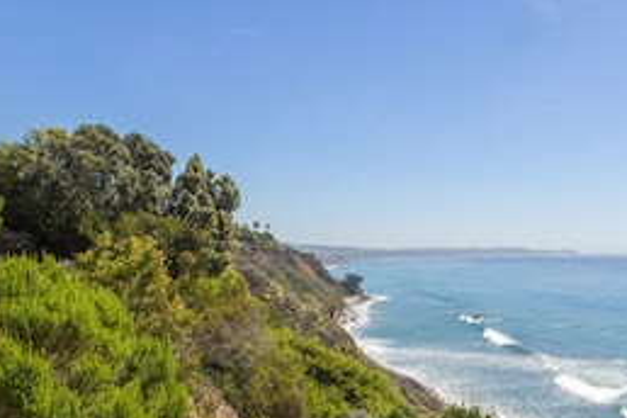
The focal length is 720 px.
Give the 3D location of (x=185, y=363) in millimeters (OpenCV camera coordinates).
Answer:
(-2533, 3194, 14673)

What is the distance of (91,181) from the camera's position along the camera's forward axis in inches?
1324

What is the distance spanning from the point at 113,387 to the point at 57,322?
98 cm

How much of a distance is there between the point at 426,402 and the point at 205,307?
56.0 ft

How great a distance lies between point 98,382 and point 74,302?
1040mm

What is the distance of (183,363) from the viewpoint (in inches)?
575

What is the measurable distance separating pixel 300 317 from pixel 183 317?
110 ft

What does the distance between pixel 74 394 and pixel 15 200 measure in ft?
96.4

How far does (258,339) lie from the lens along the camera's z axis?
25878 millimetres

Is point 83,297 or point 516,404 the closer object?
point 83,297

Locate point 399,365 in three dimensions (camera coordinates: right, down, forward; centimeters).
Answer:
(641, 1161, 5108)

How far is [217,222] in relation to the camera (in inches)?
1509

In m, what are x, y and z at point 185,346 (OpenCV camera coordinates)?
(-3.30, 3.72, 19.20)

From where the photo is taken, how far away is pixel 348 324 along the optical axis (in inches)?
3027

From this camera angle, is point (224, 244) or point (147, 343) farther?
point (224, 244)

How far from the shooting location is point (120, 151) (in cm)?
3524

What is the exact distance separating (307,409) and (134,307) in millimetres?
10956

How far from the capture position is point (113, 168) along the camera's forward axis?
3438 centimetres

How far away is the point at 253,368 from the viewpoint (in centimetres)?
2440

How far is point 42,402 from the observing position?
6.71m
